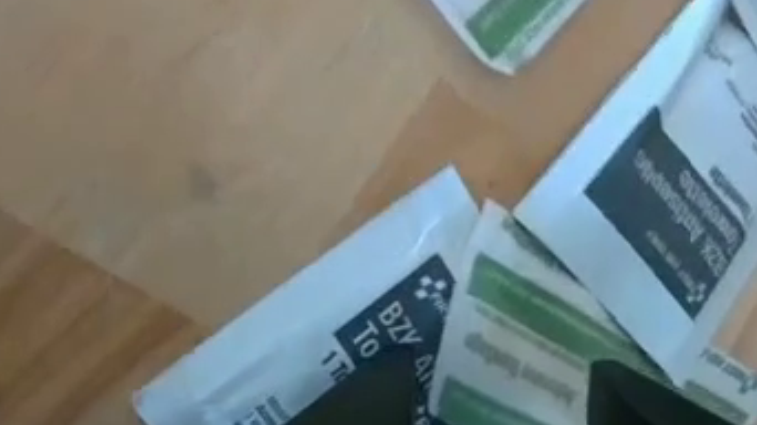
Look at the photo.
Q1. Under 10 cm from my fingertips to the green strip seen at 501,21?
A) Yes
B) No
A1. A

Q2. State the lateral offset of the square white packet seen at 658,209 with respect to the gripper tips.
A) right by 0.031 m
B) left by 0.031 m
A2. A

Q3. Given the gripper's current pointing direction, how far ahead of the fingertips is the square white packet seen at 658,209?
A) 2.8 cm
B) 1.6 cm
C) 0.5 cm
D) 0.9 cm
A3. A

